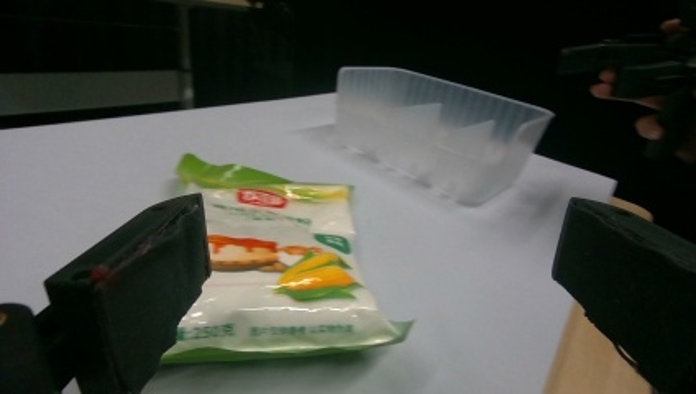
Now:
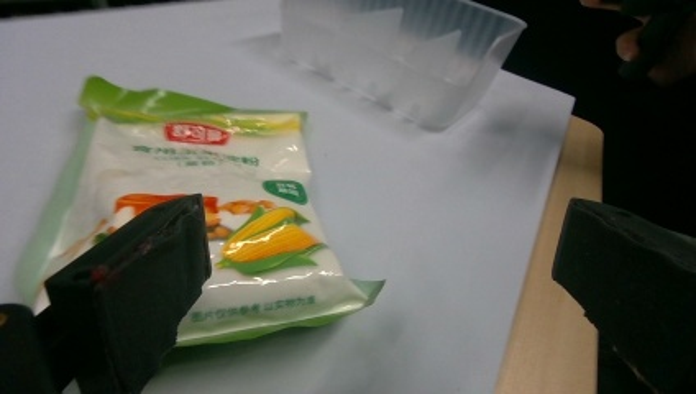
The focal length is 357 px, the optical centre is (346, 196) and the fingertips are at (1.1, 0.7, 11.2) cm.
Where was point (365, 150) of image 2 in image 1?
[405, 219]
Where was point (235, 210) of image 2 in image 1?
[291, 252]
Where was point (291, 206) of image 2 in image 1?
[336, 253]
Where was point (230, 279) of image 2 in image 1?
[283, 304]
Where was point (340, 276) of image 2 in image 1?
[375, 311]
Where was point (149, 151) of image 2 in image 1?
[225, 208]
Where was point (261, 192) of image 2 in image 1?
[312, 241]
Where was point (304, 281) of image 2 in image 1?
[344, 312]
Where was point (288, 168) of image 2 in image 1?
[335, 228]
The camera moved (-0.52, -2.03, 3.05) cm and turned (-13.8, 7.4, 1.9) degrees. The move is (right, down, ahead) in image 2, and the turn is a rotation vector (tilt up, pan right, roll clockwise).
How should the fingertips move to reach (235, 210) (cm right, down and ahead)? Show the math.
Match in image 1: (291, 252)
Lens distortion: small
With the camera's turn undone = (291, 252) rotated by (13.8, -7.4, -1.9) degrees = (244, 168)
Shift in y = 168 - 210 = -42 px
Pixels from centre = 168 - 196 = -28 px
Depth = (focal length · move down - pixels from centre · move ahead) / shift = (357 · (-2.03) - (-28) · 3.05) / (-42) = (-724.71 - (-85.4)) / (-42) = -639.31 / (-42) = 15.2 cm
Right of the camera = (x - centre x) · depth / focal length = (235 - 346) · 15.2 / 357 = -4.7 cm
Down from the camera = (y - centre y) · depth / focal length = (210 - 196) · 15.2 / 357 = 0.6 cm
From the fingertips = (right, down, depth) - fingertips = (-4.7, 0.6, 15.2) - (1.1, 0.7, 11.2) = (-5.8, -0.1, 4.0) cm
Would the fingertips close on that exact spot? no
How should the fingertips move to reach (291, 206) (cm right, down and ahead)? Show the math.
Match in image 1: (336, 253)
Lens distortion: small
With the camera's turn undone = (336, 253) rotated by (13.8, -7.4, -1.9) degrees = (290, 168)
Shift in y = 168 - 206 = -38 px
Pixels from centre = 168 - 196 = -28 px
Depth = (focal length · move down - pixels from centre · move ahead) / shift = (357 · (-2.03) - (-28) · 3.05) / (-38) = (-724.71 - (-85.4)) / (-38) = -639.31 / (-38) = 16.8 cm
Right of the camera = (x - centre x) · depth / focal length = (291 - 346) · 16.8 / 357 = -2.6 cm
Down from the camera = (y - centre y) · depth / focal length = (206 - 196) · 16.8 / 357 = 0.5 cm
From the fingertips = (right, down, depth) - fingertips = (-2.6, 0.5, 16.8) - (1.1, 0.7, 11.2) = (-3.7, -0.2, 5.6) cm
Would the fingertips close on that exact spot? no
